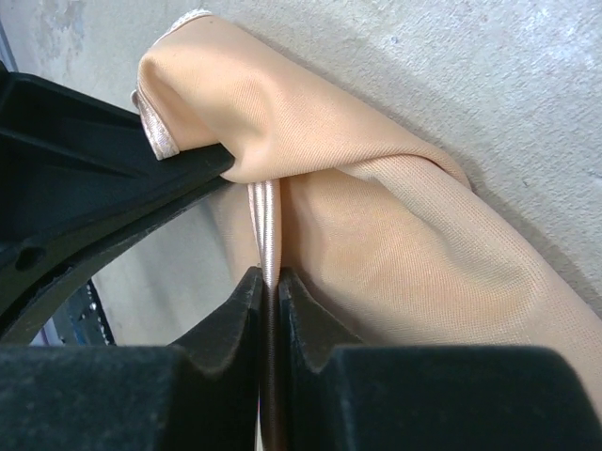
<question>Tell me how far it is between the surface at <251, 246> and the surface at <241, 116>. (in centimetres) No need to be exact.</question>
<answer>~5 centimetres</answer>
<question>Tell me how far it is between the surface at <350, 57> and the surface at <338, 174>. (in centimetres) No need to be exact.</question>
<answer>~4 centimetres</answer>
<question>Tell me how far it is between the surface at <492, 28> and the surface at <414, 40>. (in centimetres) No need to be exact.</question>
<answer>~2 centimetres</answer>
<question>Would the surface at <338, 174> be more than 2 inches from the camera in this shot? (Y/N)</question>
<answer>Y</answer>
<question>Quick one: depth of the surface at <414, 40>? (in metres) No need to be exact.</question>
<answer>Depth: 0.11 metres.</answer>
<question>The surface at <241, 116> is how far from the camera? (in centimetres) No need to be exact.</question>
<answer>It's 12 centimetres away.</answer>
